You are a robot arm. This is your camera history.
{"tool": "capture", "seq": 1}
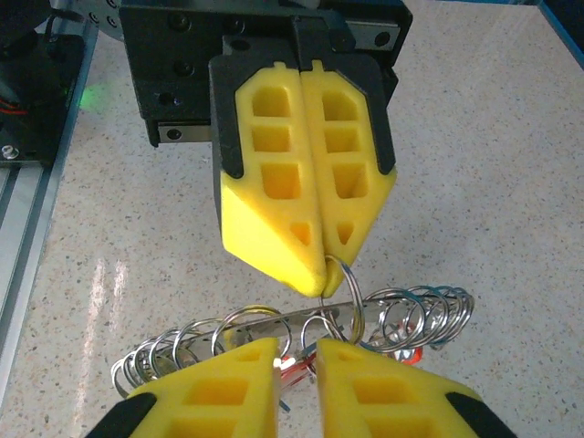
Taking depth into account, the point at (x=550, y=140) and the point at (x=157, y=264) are 49.5 cm apart.
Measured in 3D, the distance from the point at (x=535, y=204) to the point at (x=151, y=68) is 43.0 cm.
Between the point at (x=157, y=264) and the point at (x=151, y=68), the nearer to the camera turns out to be the point at (x=151, y=68).
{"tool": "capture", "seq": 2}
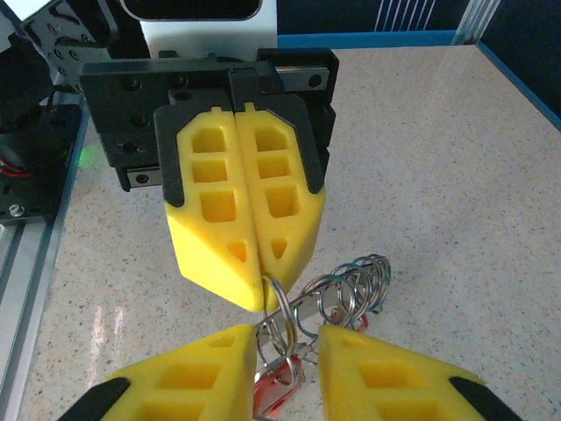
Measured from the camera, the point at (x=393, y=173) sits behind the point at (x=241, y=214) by 35.1 cm.
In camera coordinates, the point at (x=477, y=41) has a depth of 73.0 cm.
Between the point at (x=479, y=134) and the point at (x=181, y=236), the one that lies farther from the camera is the point at (x=479, y=134).
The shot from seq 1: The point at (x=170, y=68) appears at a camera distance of 11.9 cm.
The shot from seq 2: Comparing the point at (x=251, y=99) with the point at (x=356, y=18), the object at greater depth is the point at (x=356, y=18).
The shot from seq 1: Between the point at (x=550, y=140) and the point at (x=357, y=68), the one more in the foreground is the point at (x=357, y=68).
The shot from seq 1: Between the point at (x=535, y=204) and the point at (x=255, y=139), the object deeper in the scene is the point at (x=535, y=204).
